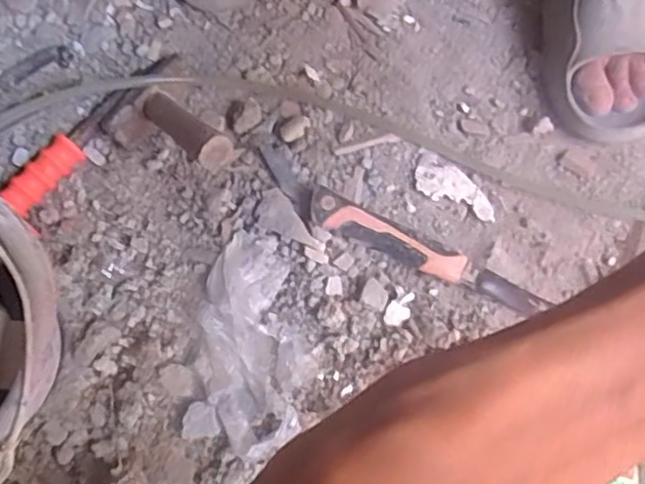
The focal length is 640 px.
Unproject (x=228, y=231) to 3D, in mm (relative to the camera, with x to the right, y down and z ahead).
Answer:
(-87, -10, 596)

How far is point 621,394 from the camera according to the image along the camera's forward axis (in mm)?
178

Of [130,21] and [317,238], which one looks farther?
[130,21]

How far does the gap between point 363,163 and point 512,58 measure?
18.3 cm

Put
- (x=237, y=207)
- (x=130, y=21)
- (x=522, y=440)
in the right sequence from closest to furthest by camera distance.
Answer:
(x=522, y=440) < (x=237, y=207) < (x=130, y=21)

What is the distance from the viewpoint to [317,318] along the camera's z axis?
0.572 metres

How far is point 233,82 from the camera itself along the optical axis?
649 mm

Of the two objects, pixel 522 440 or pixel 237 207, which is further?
pixel 237 207

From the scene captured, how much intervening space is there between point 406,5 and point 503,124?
6.33 inches

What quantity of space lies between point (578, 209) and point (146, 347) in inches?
16.10

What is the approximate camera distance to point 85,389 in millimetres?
569

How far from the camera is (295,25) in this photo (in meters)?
0.657

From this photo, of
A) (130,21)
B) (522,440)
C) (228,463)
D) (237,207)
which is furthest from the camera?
(130,21)

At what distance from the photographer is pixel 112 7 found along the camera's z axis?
2.218 feet

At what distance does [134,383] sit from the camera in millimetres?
552

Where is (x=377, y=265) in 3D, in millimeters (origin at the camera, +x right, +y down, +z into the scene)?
(51, 22, 590)

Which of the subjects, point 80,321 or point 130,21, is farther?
point 130,21

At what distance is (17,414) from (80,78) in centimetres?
37.9

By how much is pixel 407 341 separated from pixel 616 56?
319 mm

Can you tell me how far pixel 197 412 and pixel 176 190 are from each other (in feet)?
0.712

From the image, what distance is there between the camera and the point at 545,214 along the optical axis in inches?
23.29

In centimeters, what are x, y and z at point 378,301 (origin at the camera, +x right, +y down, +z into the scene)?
(5.0, 5.3, 57.4)

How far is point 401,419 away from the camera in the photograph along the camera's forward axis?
167 mm
